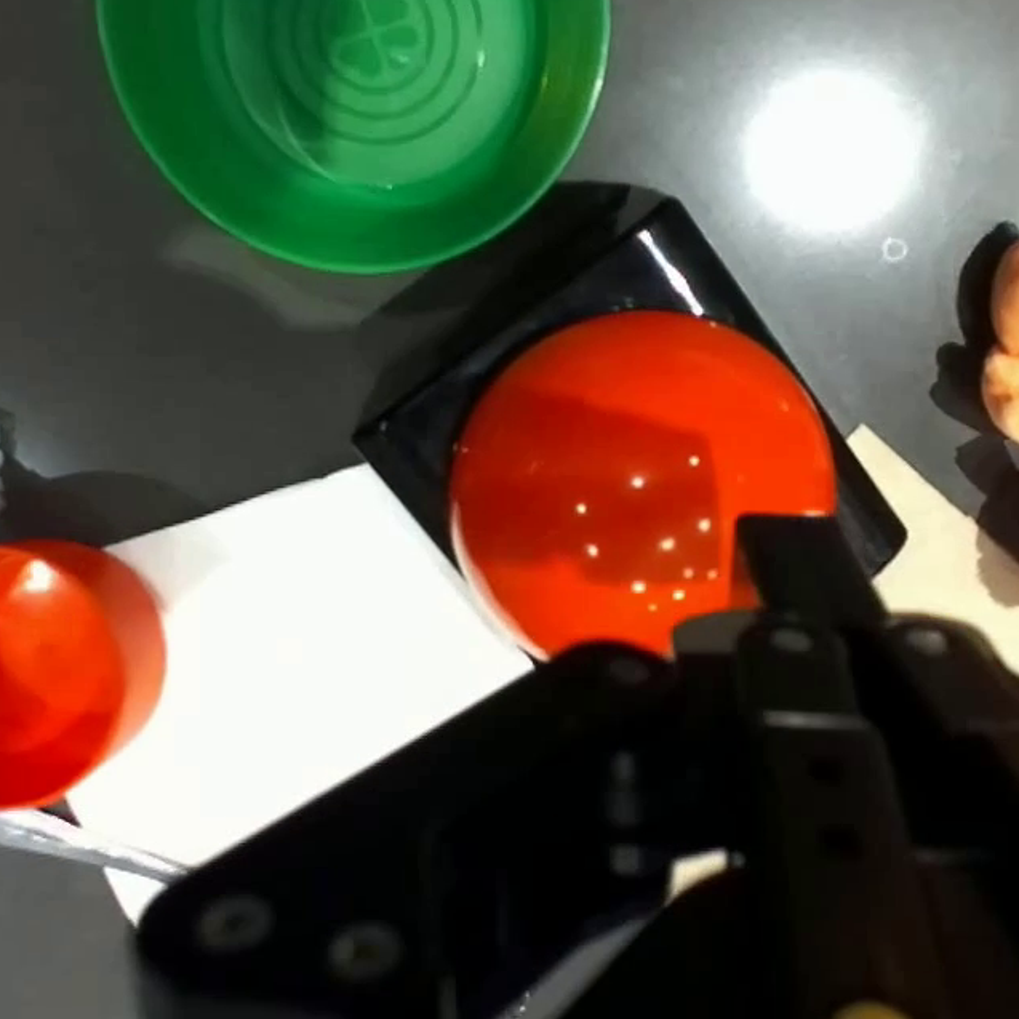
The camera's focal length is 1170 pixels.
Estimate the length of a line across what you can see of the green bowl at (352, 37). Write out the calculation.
Actual span ~ 11.6 cm
Opposite edges: (114, 84), (600, 84)
Span in the image = 600 - 114 = 486 px
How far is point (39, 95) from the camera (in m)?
0.323
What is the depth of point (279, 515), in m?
0.361
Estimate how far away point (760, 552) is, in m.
0.154
